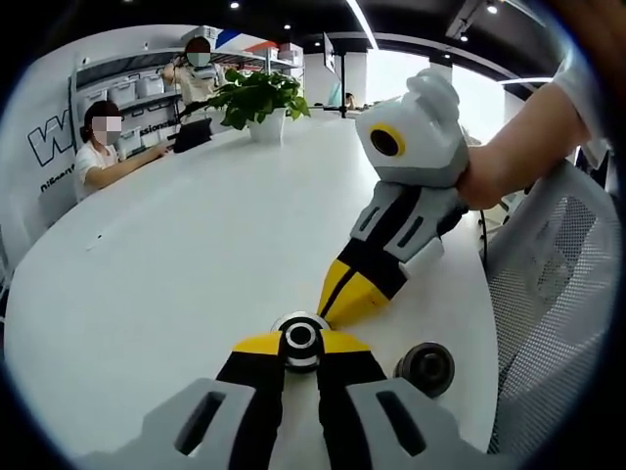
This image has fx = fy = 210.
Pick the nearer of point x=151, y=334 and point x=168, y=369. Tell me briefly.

Point x=168, y=369 is closest.

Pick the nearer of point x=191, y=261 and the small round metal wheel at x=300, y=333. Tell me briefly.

The small round metal wheel at x=300, y=333 is closest.

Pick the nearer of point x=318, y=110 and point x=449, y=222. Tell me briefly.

Point x=449, y=222 is closest.

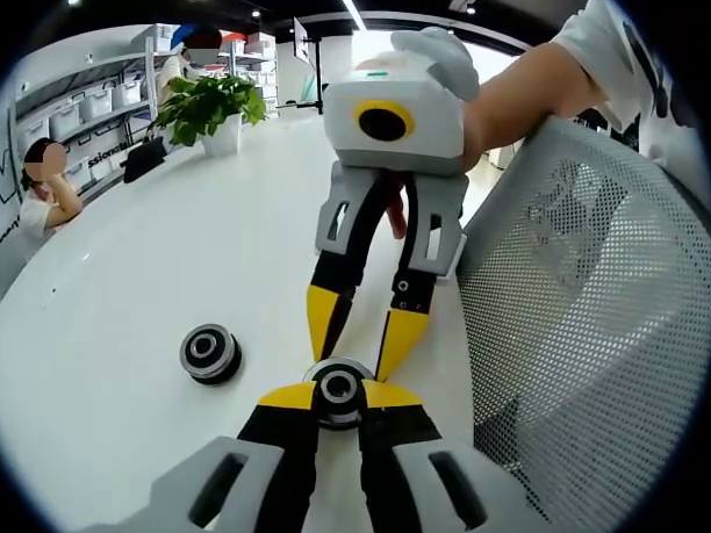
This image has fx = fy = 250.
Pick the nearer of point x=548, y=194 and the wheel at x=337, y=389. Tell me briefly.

The wheel at x=337, y=389 is closest.

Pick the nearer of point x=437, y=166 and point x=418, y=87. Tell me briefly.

Point x=418, y=87 is closest.

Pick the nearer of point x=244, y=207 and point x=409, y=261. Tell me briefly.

Point x=409, y=261 is closest.

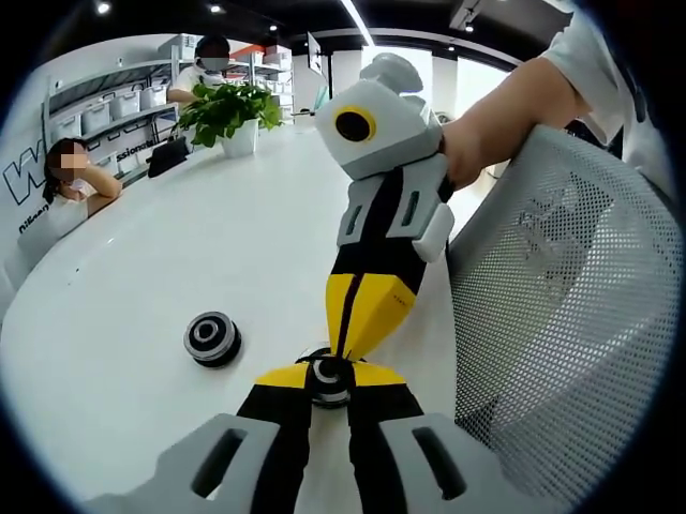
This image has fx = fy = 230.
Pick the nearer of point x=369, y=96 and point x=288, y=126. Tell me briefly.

Point x=369, y=96 is closest.

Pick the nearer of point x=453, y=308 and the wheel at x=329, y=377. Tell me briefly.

The wheel at x=329, y=377 is closest.

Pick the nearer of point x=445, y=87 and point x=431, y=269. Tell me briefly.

Point x=431, y=269 is closest.

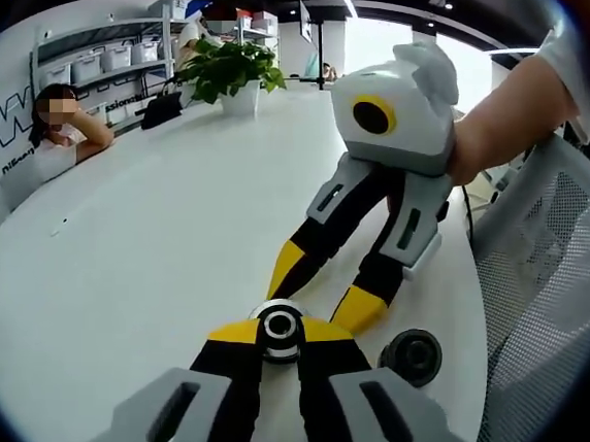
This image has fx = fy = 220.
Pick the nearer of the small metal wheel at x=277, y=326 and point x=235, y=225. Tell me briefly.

The small metal wheel at x=277, y=326 is closest.

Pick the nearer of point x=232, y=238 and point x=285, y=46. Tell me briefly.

Point x=232, y=238 is closest.

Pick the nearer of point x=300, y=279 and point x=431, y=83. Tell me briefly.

Point x=431, y=83 is closest.

